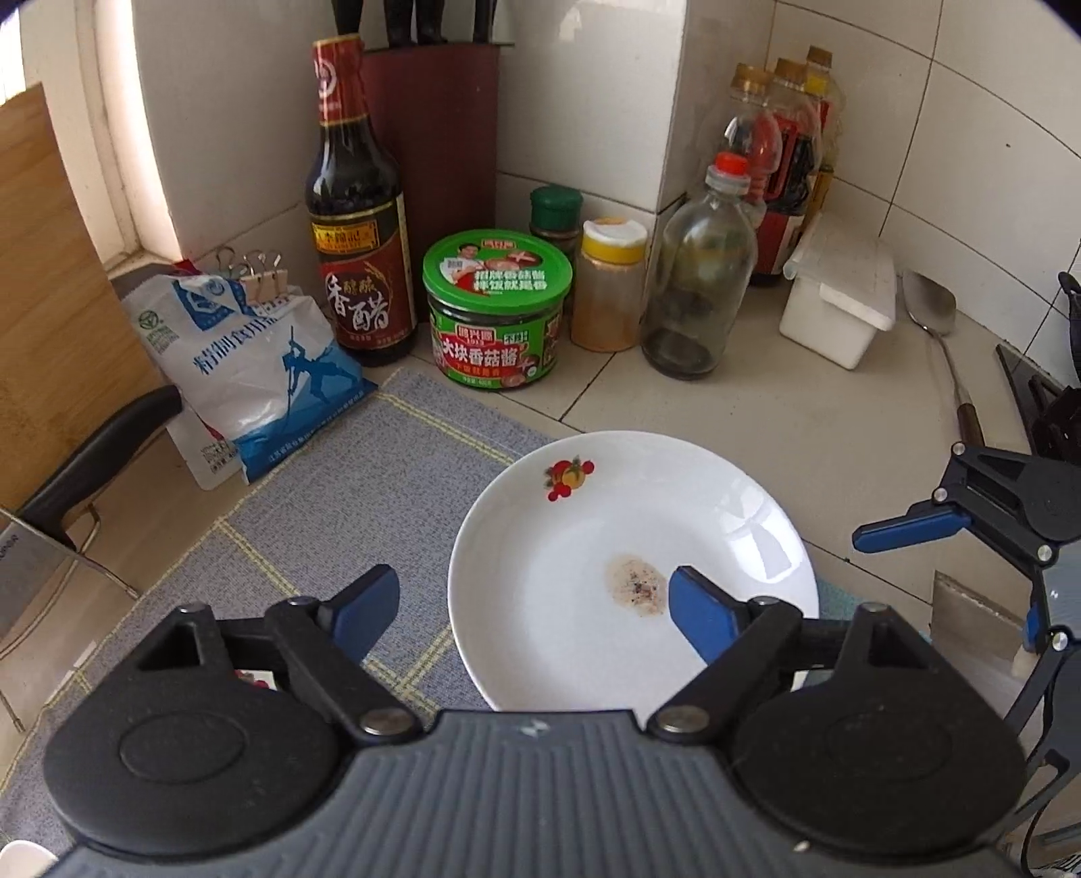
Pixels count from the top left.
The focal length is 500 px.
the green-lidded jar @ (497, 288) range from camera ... 31 cm.
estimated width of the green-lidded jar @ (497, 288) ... 9 cm.
